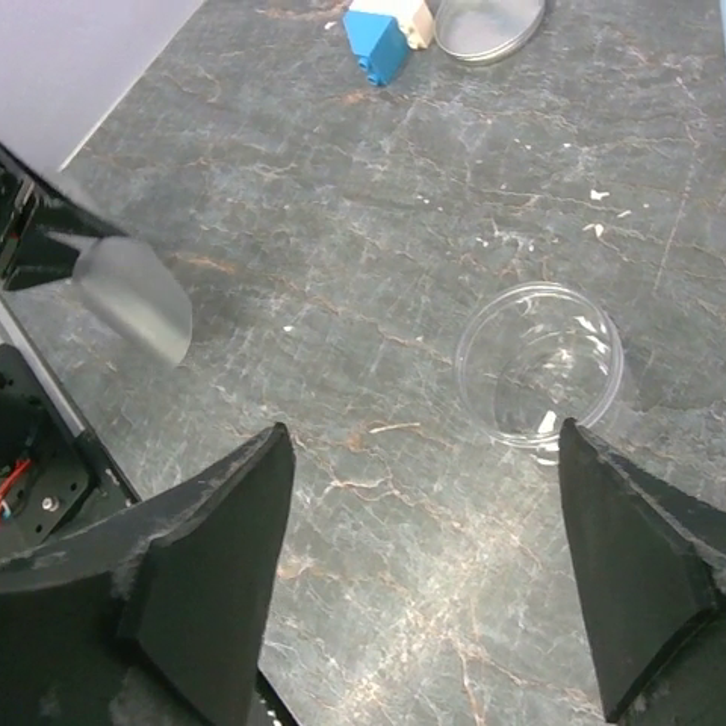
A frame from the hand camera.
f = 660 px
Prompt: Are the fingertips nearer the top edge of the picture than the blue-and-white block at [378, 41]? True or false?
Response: False.

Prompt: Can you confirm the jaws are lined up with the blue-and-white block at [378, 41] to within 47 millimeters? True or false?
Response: false

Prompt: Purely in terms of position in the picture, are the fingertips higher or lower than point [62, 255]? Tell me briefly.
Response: In the picture, the fingertips appear lower than point [62, 255].

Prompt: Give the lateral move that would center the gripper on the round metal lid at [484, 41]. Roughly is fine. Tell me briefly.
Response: Roughly 41 millimeters right for the round metal lid at [484, 41].

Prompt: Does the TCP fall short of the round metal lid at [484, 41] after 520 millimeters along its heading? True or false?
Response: false

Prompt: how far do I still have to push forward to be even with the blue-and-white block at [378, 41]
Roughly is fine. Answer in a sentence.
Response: It's 414 millimeters.

